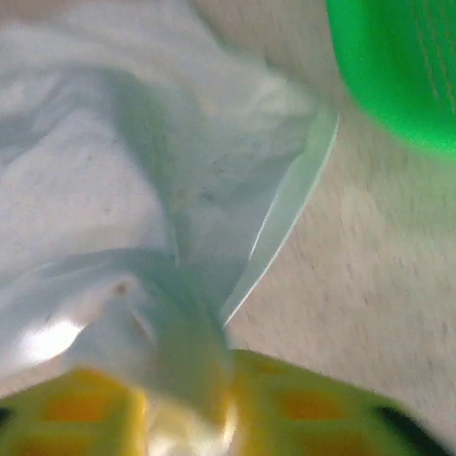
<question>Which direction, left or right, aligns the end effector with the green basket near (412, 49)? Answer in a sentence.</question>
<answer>In this image, the green basket near (412, 49) sits on the gripper's right.</answer>
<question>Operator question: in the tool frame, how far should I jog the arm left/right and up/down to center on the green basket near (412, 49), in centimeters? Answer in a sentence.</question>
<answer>The in-plane displacement from the gripper axis to the green basket near (412, 49) amounts to 14.0 centimeters to the right and 6.8 centimeters up.</answer>
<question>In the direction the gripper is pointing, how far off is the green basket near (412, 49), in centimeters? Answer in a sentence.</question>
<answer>In the pointing direction, the distance still to close between the jaws and the green basket near (412, 49) is 19.0 centimeters.</answer>
